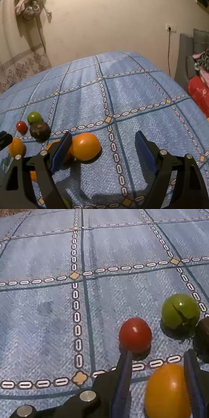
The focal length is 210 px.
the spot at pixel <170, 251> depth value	27.4 cm.
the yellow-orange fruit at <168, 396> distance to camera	11.5 cm.
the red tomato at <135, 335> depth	16.3 cm.
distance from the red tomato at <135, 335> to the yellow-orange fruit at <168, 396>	6.0 cm.
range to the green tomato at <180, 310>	16.7 cm.
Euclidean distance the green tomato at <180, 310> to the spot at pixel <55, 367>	11.5 cm.
